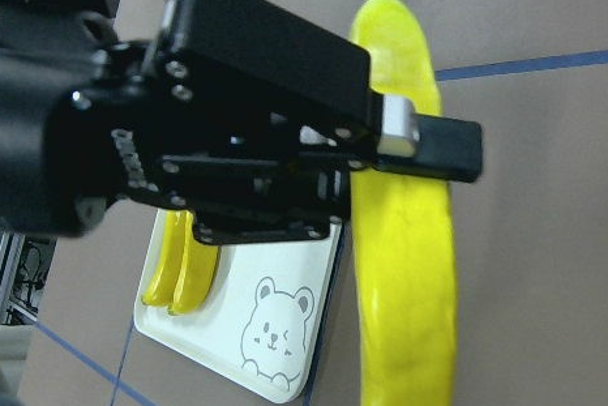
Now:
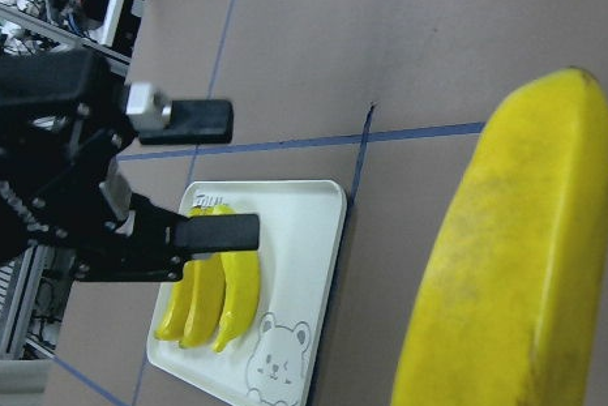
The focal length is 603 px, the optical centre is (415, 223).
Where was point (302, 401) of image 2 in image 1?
[303, 374]
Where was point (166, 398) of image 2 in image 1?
[154, 368]
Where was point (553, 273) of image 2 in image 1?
moved
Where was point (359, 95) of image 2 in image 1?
hidden
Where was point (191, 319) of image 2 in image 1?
[181, 283]
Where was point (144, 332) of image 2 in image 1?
[130, 297]
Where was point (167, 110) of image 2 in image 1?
moved
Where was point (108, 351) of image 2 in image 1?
[93, 317]
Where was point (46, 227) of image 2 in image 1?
moved
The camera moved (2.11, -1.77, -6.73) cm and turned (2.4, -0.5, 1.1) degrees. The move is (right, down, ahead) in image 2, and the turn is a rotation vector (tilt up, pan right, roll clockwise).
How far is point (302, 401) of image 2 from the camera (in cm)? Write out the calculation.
Same point in image 1: (303, 374)
Lens distortion: small
With the camera's turn undone = (303, 374) rotated by (-2.4, 0.5, -1.1) degrees = (310, 403)
Disparity in x = 310 − 302 = 8 px, too small to triangulate
Depth by eye ≈ 61.9 cm
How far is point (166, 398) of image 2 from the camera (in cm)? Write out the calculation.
Same point in image 1: (154, 368)
Lens distortion: small
With the camera's turn undone = (154, 368) rotated by (-2.4, 0.5, -1.1) degrees = (160, 399)
Disparity in x = 160 − 166 = -6 px, too small to triangulate
Depth by eye ≈ 82.5 cm
